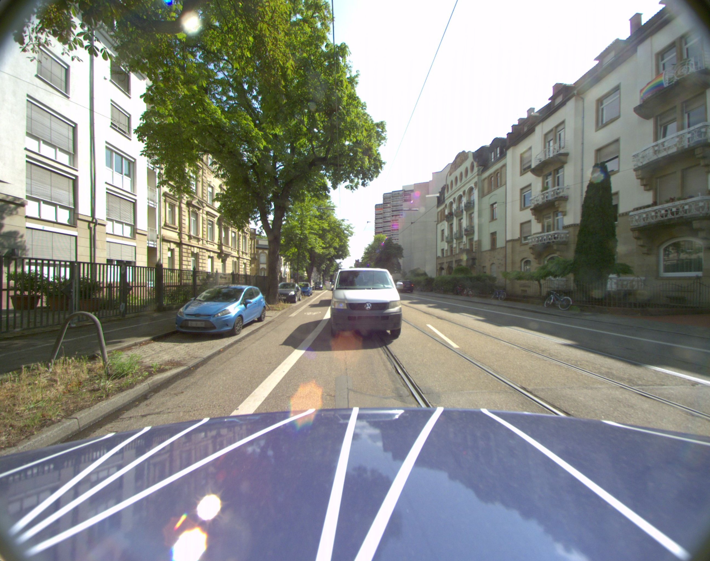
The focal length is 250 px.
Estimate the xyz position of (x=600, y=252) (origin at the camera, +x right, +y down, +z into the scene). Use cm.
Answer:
(1192, -149, 1219)

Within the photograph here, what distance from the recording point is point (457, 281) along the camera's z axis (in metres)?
26.4

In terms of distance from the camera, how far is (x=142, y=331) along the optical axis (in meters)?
7.74

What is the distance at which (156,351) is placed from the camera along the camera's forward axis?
605 cm

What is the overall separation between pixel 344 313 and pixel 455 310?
374 inches

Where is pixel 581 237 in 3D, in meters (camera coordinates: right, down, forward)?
(11.75, -2.41, 13.02)

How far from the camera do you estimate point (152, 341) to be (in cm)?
663

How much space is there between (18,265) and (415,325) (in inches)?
438

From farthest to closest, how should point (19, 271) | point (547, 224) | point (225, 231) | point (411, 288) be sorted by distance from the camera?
point (411, 288), point (225, 231), point (547, 224), point (19, 271)

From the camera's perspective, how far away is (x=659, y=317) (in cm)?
1068

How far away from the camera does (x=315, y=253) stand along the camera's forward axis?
31.2 meters

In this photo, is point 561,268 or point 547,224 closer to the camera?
point 561,268

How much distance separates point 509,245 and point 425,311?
19.0m

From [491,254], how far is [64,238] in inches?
1397

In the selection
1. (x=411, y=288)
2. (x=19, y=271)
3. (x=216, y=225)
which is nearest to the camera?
(x=19, y=271)

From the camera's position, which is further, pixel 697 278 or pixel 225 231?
pixel 225 231

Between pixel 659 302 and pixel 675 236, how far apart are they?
3588mm

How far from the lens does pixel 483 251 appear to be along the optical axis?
104ft

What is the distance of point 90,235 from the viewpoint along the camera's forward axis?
543 inches

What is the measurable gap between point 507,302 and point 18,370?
21.5 metres

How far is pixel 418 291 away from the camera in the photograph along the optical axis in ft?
117

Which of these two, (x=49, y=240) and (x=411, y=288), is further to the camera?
(x=411, y=288)

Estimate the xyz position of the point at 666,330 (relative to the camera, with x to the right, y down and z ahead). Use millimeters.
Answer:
(10708, 1616, 8614)
